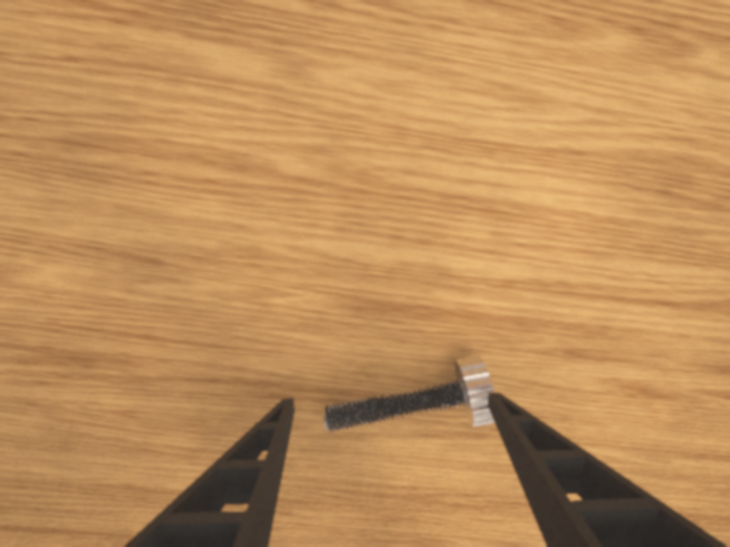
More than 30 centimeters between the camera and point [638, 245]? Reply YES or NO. NO
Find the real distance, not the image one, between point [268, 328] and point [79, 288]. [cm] 7.9
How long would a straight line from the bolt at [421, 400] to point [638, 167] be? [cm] 12.6
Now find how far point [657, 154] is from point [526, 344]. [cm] 9.1
